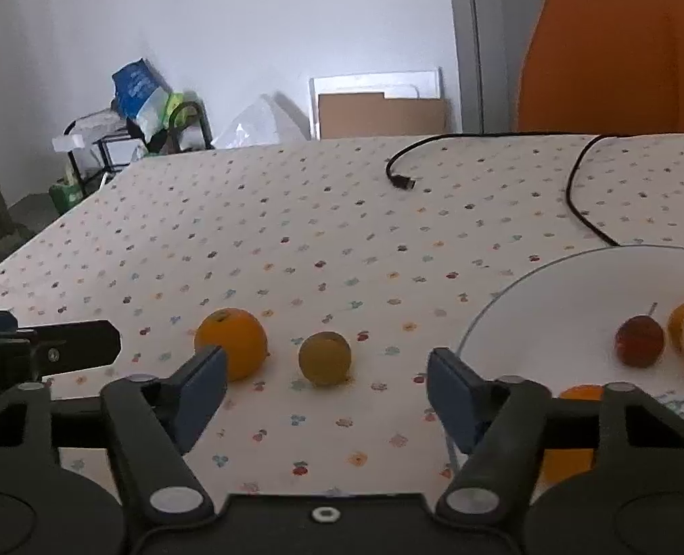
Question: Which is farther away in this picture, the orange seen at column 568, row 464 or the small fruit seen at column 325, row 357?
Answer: the small fruit

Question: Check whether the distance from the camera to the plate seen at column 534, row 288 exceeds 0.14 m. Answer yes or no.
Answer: yes

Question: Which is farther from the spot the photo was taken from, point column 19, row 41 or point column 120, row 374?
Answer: point column 19, row 41

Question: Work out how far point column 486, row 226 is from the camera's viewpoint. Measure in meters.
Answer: about 0.355 m

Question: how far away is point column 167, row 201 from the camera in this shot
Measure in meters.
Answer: about 0.485 m

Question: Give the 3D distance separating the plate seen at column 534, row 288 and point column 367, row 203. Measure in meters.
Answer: about 0.200 m

